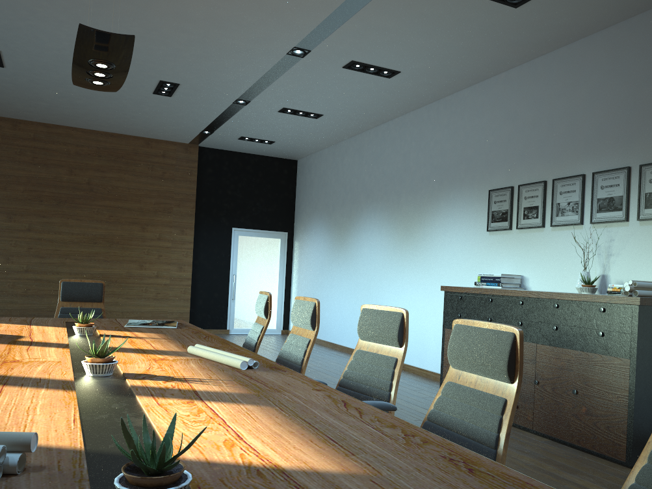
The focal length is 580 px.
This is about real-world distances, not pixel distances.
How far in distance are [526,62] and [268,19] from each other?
284cm

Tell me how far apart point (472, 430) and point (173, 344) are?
6.86 ft

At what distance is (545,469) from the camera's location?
3.95 metres

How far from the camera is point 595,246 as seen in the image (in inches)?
211

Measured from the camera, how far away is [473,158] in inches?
278

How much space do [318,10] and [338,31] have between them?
48 centimetres

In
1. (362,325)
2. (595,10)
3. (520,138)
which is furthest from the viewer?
(520,138)

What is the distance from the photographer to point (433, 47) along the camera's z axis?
611 centimetres

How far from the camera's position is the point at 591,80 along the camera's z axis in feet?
18.3

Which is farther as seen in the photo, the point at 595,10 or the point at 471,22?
the point at 471,22

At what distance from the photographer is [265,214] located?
39.4 feet

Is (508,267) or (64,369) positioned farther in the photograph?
(508,267)

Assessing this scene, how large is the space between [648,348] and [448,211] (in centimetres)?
358

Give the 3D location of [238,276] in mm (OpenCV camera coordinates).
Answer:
(-1780, 660, 11754)

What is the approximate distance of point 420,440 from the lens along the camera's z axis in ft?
5.47

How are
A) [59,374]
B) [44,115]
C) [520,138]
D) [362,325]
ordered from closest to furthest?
1. [59,374]
2. [362,325]
3. [520,138]
4. [44,115]

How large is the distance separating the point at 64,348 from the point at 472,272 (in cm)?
494

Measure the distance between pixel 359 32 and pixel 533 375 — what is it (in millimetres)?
3673

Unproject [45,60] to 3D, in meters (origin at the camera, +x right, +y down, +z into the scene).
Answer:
(-3.40, -2.23, 7.11)

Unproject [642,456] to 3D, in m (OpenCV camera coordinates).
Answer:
(0.88, 0.59, 1.57)

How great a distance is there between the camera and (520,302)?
16.8ft

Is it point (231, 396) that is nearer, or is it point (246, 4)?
point (231, 396)

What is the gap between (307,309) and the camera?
3.74 m
